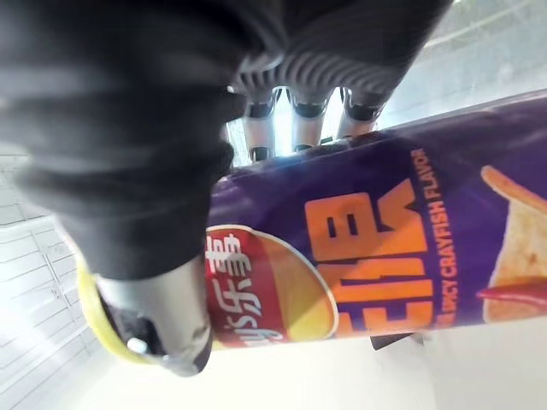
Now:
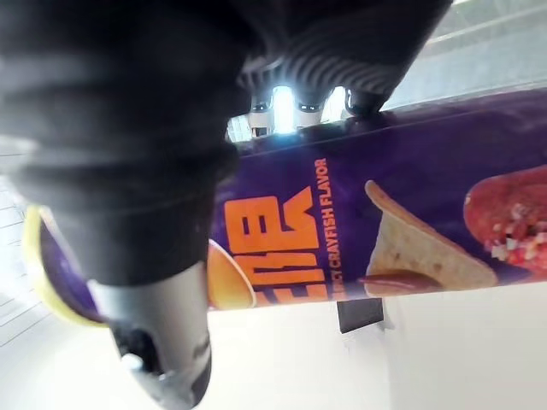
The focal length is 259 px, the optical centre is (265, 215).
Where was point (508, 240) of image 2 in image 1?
out of view
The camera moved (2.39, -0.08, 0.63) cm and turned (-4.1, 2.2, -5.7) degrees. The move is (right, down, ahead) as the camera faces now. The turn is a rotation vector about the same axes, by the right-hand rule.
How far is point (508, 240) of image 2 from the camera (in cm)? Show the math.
In image 1: out of view, so can't triangulate
Depth ~ 8.1 cm
